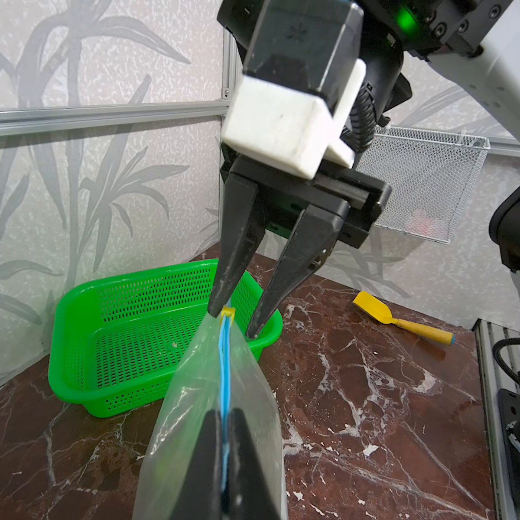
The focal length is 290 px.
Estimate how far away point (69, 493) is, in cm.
37.6
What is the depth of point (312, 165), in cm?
10.1
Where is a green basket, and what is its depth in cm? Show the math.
Pixel: (67, 323)
Edge pixels: (123, 275), (148, 402)
Size in pixels = √((148 - 123)² + (402 - 275)²) = 129 px
Real size ≈ 24.9 cm
Depth = focal length · real size / size in pixels = 290 · 24.9 / 129 = 56.0 cm
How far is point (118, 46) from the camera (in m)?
0.551
